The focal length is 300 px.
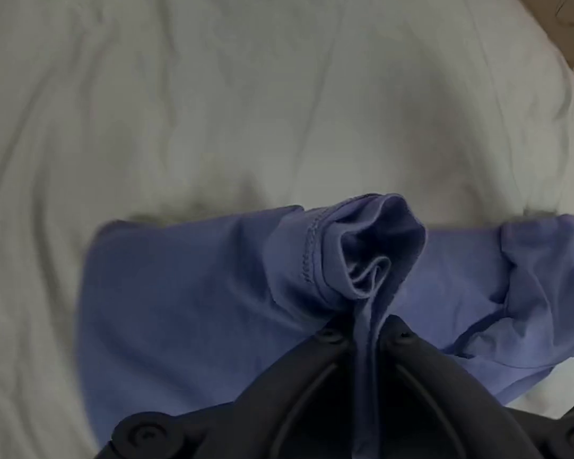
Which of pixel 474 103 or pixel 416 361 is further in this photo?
pixel 474 103

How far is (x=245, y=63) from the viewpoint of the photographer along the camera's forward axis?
9.07 inches

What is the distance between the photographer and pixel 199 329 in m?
0.162

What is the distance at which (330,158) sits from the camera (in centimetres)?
21.6

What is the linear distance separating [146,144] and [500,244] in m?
0.284

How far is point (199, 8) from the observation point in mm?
243

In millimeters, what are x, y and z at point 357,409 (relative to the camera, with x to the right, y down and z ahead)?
(19, 61, 88)

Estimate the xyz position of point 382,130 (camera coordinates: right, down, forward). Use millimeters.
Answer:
(78, -83, 233)

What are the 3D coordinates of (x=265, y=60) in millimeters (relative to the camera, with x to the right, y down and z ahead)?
(-25, -144, 235)

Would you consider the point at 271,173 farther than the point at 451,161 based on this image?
No

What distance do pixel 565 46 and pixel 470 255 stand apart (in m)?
0.769

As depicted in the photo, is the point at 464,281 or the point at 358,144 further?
the point at 358,144

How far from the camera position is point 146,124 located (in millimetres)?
200

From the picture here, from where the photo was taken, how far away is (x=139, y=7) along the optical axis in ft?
0.758

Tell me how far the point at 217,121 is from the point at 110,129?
0.082m

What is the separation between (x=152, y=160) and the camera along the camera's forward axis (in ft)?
0.635

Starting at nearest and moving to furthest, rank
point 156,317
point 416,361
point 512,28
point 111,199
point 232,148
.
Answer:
point 416,361, point 156,317, point 111,199, point 232,148, point 512,28

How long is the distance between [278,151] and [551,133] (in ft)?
1.293

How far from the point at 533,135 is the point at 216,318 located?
0.407 metres

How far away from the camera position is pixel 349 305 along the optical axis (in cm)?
10.4

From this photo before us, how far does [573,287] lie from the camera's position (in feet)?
0.544

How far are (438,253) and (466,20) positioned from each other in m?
0.419

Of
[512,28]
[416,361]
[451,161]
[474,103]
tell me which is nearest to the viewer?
[416,361]
